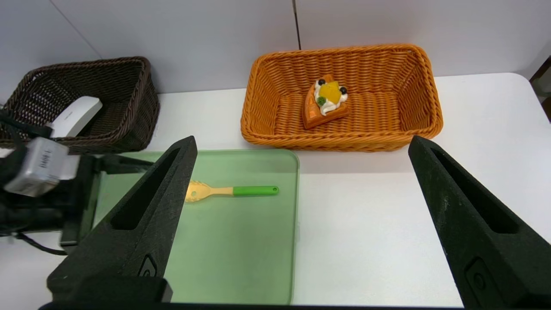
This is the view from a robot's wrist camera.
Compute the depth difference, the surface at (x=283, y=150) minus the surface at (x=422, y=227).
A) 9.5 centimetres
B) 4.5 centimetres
A
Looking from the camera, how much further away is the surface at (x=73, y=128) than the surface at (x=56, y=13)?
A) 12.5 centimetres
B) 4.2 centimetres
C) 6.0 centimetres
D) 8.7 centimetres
D
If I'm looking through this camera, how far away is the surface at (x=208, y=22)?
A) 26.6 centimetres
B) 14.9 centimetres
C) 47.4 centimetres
C
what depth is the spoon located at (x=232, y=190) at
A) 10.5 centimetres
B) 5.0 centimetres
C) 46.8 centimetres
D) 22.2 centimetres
C
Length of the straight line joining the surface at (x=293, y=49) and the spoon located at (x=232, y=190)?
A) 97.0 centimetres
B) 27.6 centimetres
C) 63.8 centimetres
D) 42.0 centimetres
B
